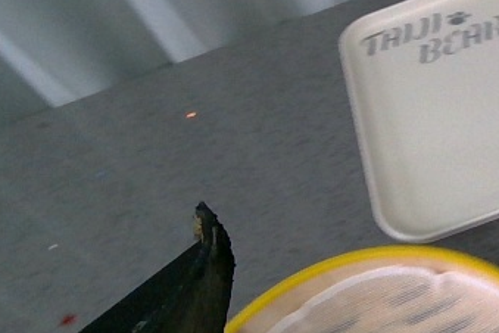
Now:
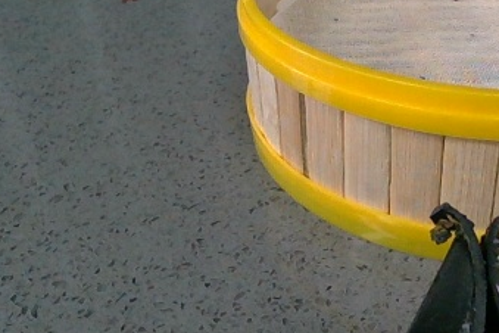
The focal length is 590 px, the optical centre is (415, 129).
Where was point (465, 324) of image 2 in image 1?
on the gripper
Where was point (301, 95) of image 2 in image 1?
out of view
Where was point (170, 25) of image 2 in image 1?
out of view
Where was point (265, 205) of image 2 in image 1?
out of view
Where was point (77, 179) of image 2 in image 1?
out of view
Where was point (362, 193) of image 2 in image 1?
out of view
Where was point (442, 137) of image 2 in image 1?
out of view
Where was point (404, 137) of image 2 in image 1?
out of view
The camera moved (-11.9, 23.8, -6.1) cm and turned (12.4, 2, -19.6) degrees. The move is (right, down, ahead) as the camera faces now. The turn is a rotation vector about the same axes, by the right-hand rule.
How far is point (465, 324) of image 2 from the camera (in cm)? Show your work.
Match in image 1: it moves with the camera, so can't triangulate
Depth by eye ≈ 7.5 cm
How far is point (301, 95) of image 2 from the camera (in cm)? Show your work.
Match in image 1: out of view, so can't triangulate
Depth by eye ≈ 19.9 cm
